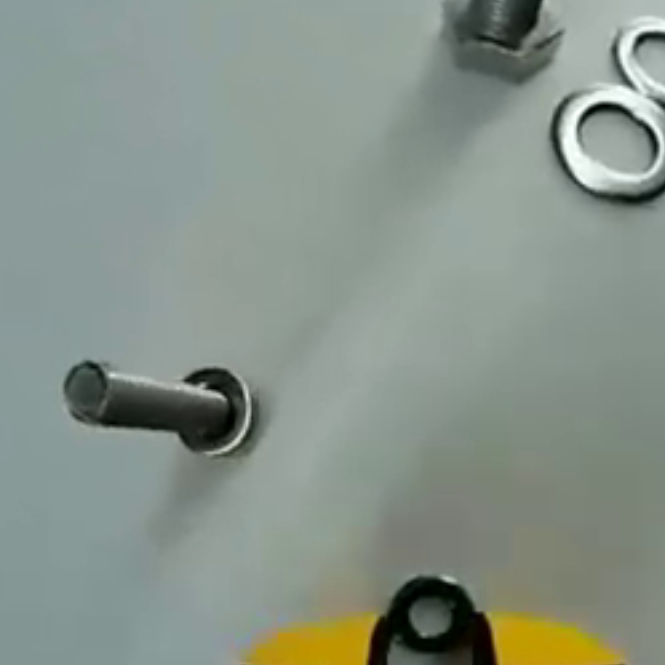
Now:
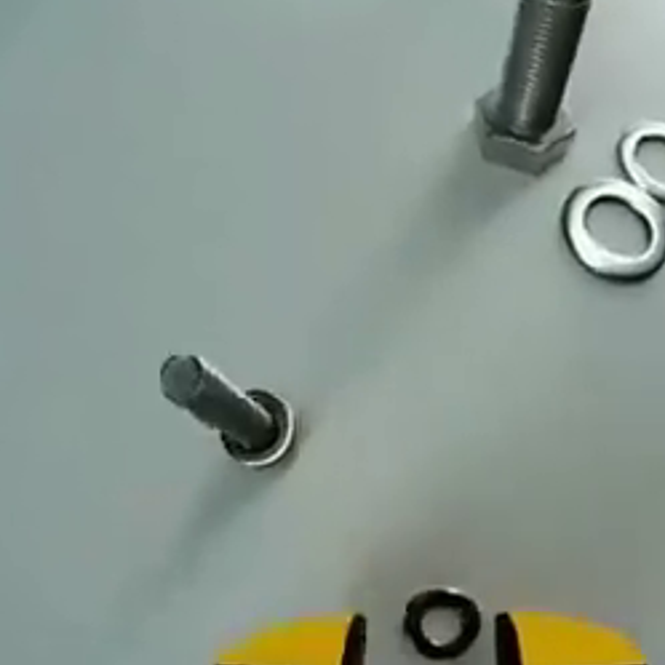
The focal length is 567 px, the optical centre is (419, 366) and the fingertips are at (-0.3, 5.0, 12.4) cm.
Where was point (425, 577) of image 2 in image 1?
[416, 564]
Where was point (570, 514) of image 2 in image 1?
[570, 479]
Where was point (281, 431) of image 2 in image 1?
[239, 413]
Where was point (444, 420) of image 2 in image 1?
[424, 379]
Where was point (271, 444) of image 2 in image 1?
[229, 429]
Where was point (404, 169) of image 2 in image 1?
[374, 91]
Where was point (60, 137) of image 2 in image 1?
[5, 112]
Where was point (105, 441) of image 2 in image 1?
[67, 441]
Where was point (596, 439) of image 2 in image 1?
[600, 389]
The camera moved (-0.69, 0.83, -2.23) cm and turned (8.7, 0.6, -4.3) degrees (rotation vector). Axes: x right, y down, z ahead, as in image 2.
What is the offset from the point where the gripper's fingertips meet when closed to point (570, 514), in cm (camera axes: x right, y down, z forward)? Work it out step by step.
Same point in image 1: (570, 479)
Lens distortion: small
Corrected for the turn = (570, 479) rotated by (-8.7, -0.6, 4.3) degrees = (558, 583)
Parallax in y = 583 - 514 = 69 px
Pixels from centre = 583 - 366 = 217 px
Depth = (focal length · move down - pixels from centre · move ahead) / parallax = (567 · 0.83 - 217 · (-2.23)) / 69 = (470.61 - (-483.91)) / 69 = 954.52 / 69 = 13.8 cm
Right of the camera ≈ 3.8 cm
Down from the camera ≈ 3.8 cm
From the fingertips = (right, down, depth) - fingertips = (3.8, 3.8, 13.8) - (-0.3, 5.0, 12.4) = (4.1, -1.2, 1.4) cm
Between the fingers? maybe
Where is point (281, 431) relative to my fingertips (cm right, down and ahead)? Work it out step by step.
Same point in image 1: (239, 413)
Lens distortion: small
Corrected for the turn = (239, 413) rotated by (-8.7, -0.6, 4.3) degrees = (222, 487)
Parallax in x = 222 - 281 = -59 px
Pixels from centre = 222 - 419 = -197 px
Depth = (focal length · move right - pixels from centre · move ahead) / parallax = (567 · (-0.69) - (-197) · (-2.23)) / (-59) = (-391.23 - 439.31) / (-59) = -830.54 / (-59) = 14.1 cm
Right of the camera = (x - centre x) · depth / focal length = (281 - 419) · 14.1 / 567 = -3.4 cm
Down from the camera = (y - centre y) · depth / focal length = (431 - 366) · 14.1 / 567 = 1.6 cm
From the fingertips = (right, down, depth) - fingertips = (-3.4, 1.6, 14.1) - (-0.3, 5.0, 12.4) = (-3.1, -3.4, 1.7) cm
Between the fingers? no
